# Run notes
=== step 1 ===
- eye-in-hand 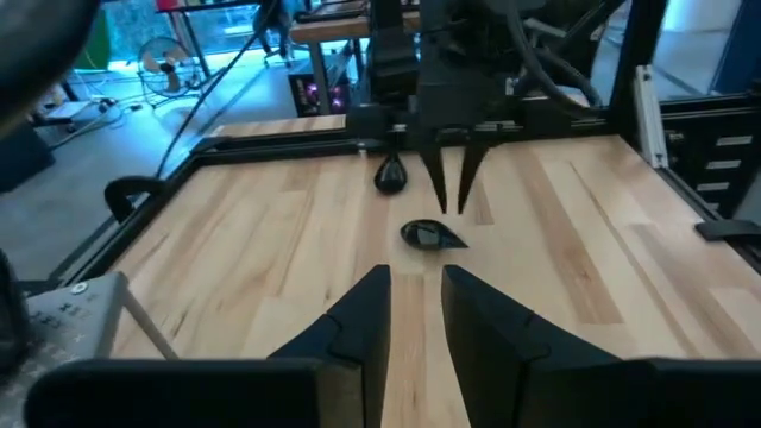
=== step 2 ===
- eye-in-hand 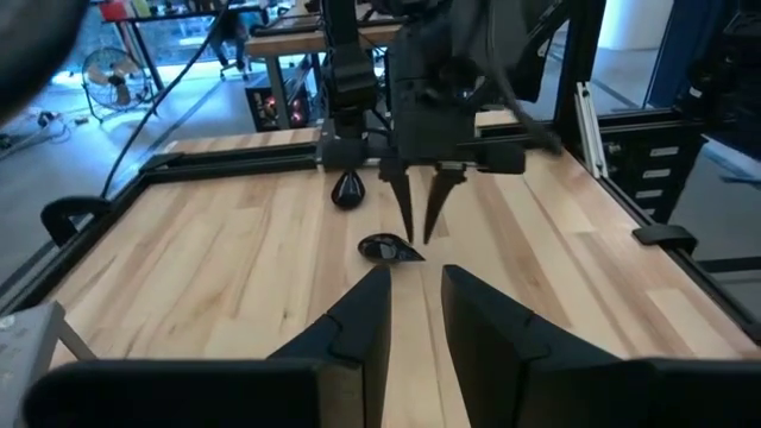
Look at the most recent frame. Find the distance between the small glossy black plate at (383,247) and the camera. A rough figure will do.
459 mm
